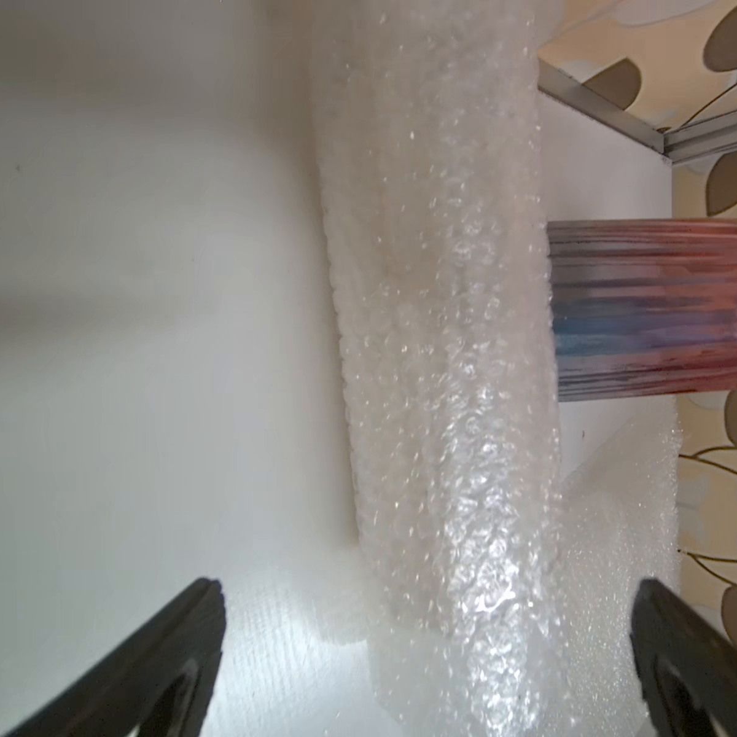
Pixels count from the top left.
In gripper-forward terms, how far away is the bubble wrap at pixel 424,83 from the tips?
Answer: I'd say 4.6 in.
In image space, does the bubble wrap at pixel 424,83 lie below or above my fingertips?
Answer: In the photo, the bubble wrap at pixel 424,83 is above the fingertips.
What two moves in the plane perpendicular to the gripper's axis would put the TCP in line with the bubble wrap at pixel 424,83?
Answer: Move 0.1 in to the left and 4.2 in up.
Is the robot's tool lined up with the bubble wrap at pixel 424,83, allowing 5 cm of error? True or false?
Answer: False
